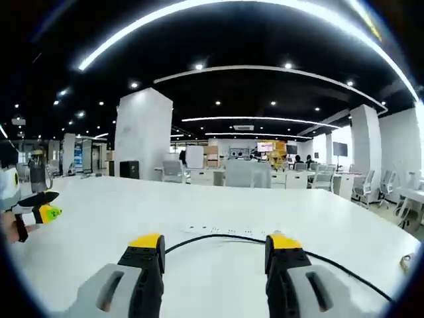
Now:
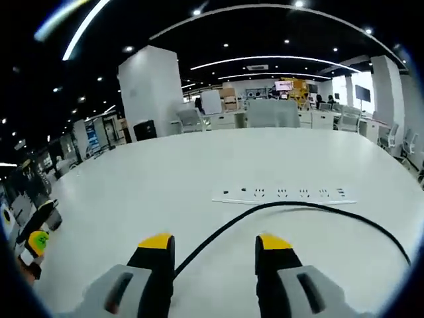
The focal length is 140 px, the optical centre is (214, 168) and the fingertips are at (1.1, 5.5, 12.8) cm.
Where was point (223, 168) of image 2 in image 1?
[193, 212]
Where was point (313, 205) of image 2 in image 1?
[262, 242]
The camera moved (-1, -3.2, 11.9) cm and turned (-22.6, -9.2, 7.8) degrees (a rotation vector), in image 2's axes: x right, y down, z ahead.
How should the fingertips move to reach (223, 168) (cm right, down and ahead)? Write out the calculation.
In image 1: (193, 212)
Lens distortion: too large to triangulate
Depth ≈ 35.3 cm
Right of the camera = (x - centre x) * depth / focal length = (223 - 214) * 35.3 / 140 = 2.3 cm
Down from the camera = (y - centre y) * depth / focal length = (168 - 168) * 35.3 / 140 = 0.0 cm
From the fingertips = (right, down, depth) - fingertips = (2.3, 0.0, 35.3) - (1.1, 5.5, 12.8) = (1.2, -5.5, 22.5) cm
Is that point where the fingertips would close? no
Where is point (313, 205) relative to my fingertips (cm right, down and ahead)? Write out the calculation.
In image 1: (262, 242)
Lens distortion: too large to triangulate
Depth ≈ 17.1 cm
Right of the camera ≈ 15.2 cm
Down from the camera ≈ 5.7 cm
From the fingertips = (right, down, depth) - fingertips = (15.2, 5.7, 17.1) - (1.1, 5.5, 12.8) = (14.1, 0.2, 4.3) cm
Is that point where the fingertips would close? no
